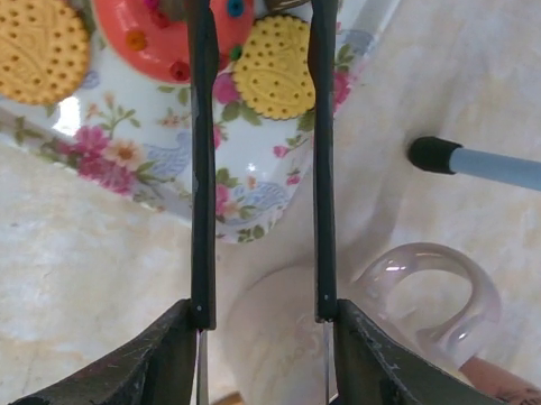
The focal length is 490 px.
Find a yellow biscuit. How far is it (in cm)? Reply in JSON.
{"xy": [274, 68], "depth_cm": 23.5}
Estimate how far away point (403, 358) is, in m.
0.097
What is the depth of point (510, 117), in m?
0.292
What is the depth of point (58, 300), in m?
0.247
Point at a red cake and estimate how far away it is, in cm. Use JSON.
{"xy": [162, 12], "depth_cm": 19.6}
